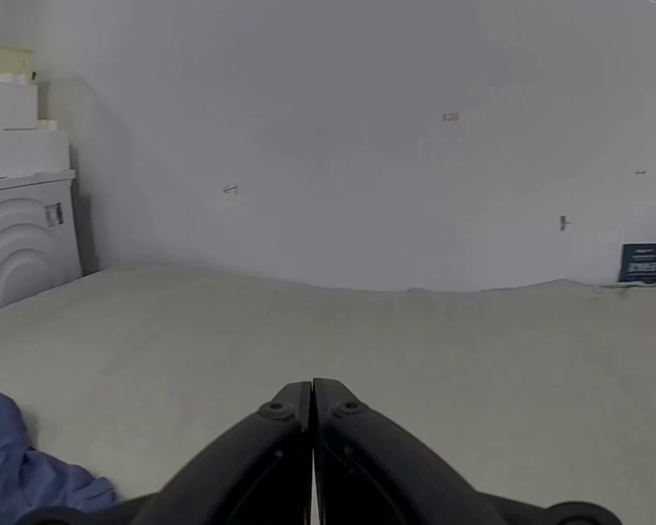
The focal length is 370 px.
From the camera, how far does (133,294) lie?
894mm

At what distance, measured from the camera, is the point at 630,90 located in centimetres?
76.4

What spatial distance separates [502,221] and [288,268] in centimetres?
63.5

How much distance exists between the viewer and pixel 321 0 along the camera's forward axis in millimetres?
874

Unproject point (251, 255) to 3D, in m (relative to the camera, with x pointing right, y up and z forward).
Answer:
(-0.235, 0.020, 1.124)

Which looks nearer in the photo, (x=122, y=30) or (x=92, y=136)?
(x=122, y=30)

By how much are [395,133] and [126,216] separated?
0.96m

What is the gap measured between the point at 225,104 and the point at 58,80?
823 mm

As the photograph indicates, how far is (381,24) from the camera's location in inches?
34.11

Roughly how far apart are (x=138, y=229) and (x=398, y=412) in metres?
1.09

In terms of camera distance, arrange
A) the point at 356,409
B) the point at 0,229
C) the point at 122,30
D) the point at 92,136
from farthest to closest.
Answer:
1. the point at 92,136
2. the point at 122,30
3. the point at 0,229
4. the point at 356,409

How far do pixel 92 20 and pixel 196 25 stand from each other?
0.52 meters

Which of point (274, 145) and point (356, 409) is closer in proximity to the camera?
point (356, 409)

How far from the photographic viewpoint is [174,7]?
3.118 feet

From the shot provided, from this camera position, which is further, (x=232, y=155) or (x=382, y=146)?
(x=232, y=155)

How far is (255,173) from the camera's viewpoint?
1.06 meters

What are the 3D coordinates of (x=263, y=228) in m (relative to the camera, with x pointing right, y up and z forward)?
(-0.194, 0.102, 1.094)

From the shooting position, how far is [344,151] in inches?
38.83

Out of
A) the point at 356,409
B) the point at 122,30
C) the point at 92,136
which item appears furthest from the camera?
the point at 92,136

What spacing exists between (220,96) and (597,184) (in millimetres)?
1147

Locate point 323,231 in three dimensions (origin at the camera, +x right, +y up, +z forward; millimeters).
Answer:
(-12, 87, 1057)

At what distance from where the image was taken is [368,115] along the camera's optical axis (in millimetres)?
947

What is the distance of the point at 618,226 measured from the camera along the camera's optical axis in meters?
0.88
